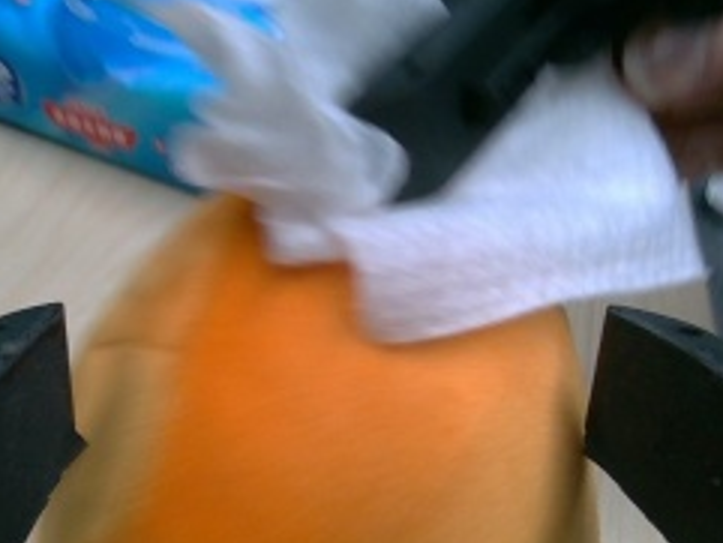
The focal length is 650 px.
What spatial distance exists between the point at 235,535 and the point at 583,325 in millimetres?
232

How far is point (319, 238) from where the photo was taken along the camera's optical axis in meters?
0.107

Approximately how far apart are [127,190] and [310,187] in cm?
25.0

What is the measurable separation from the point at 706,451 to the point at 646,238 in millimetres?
52

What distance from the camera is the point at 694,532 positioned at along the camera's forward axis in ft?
0.255

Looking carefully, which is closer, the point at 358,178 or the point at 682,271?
the point at 358,178

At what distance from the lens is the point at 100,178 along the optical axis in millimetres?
330

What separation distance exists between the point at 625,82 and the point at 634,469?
82 mm

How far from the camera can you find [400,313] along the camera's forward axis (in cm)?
10.4

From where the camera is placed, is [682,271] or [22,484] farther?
[682,271]

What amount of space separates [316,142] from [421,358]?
3.8 centimetres

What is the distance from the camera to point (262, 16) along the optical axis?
0.362 m

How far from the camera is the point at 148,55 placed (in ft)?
1.012

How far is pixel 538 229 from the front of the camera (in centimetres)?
11.2

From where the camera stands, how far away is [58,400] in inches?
3.18

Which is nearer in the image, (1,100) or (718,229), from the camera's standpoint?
(1,100)

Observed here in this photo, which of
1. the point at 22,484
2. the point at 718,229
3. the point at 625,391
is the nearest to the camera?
the point at 22,484

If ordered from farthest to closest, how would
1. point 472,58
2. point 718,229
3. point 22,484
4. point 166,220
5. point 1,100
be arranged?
point 718,229 → point 1,100 → point 166,220 → point 472,58 → point 22,484

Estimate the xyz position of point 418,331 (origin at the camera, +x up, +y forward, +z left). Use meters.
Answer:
(-0.010, 0.106, -0.009)

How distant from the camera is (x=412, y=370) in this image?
0.338 feet

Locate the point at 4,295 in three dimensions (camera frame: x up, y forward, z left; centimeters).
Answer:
(-1.0, 26.0, 15.2)

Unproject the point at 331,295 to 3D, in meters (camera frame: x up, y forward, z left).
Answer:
(-0.004, 0.109, 0.005)
